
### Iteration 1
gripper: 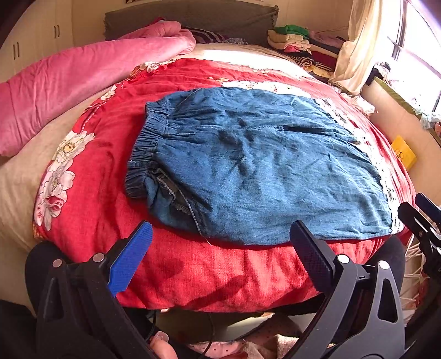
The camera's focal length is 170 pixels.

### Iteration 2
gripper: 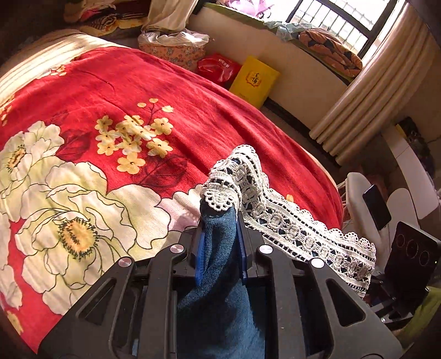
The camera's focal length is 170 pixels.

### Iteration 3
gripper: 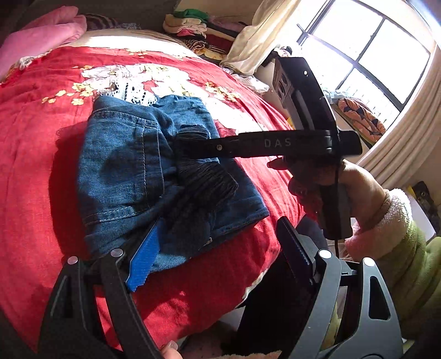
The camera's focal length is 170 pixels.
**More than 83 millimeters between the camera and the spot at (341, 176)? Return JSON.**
{"estimate": true}

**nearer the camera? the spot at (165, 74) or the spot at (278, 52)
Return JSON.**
{"estimate": "spot at (165, 74)"}

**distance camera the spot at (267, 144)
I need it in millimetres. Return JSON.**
{"estimate_mm": 111}

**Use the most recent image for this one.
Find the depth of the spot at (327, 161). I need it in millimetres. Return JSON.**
{"estimate_mm": 121}

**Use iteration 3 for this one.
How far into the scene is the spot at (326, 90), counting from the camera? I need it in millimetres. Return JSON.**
{"estimate_mm": 1214}

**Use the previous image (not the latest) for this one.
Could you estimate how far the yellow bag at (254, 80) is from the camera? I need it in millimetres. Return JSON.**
{"estimate_mm": 1095}

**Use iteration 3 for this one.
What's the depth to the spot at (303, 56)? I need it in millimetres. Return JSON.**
{"estimate_mm": 1630}

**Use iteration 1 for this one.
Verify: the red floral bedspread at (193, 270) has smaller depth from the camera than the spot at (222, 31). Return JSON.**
{"estimate": true}

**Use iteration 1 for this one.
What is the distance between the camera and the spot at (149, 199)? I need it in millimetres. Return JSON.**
{"estimate_mm": 169}

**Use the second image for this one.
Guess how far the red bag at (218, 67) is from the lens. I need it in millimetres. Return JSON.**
{"estimate_mm": 1160}

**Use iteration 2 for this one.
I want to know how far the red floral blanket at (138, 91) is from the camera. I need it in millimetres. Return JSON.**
{"estimate_mm": 208}

